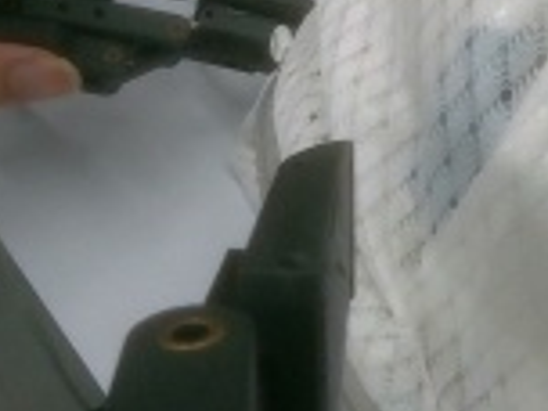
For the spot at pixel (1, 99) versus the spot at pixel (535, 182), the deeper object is the spot at pixel (1, 99).
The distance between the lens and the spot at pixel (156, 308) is 28.3 cm.
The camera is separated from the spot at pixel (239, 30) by 26.2 cm.
